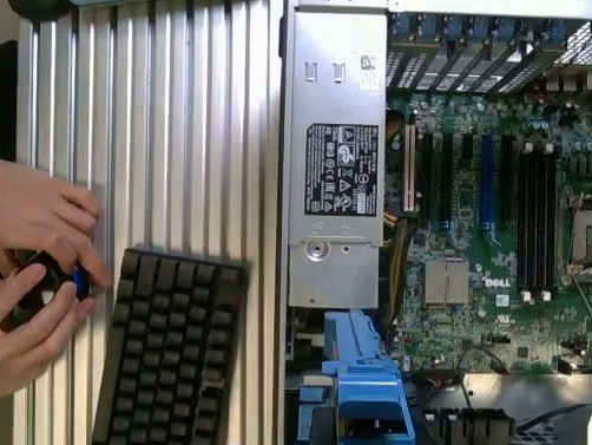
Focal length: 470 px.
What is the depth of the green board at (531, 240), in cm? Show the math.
True span: about 28.6 cm
Endpoints: (526, 95), (536, 371)
Span in pixels = sqrt((536 - 526)^2 + (371 - 95)^2) = 276 px
Depth = focal length * true span / span in pixels = 470 * 28.6 / 276 = 48.7 cm
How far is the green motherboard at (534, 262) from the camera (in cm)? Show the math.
True span: about 28.9 cm
Endpoints: (533, 93), (536, 373)
Span in pixels = sqrt((536 - 533)^2 + (373 - 93)^2) = 280 px
Depth = focal length * true span / span in pixels = 470 * 28.9 / 280 = 48.5 cm
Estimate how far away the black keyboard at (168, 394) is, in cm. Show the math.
True span: about 12.0 cm
Endpoints: (102, 383), (224, 404)
Span in pixels = sqrt((224 - 102)^2 + (404 - 383)^2) = 124 px
Depth = focal length * true span / span in pixels = 470 * 12.0 / 124 = 45.5 cm
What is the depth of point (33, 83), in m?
0.487
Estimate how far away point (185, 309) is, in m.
0.457
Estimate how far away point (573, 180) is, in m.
0.479
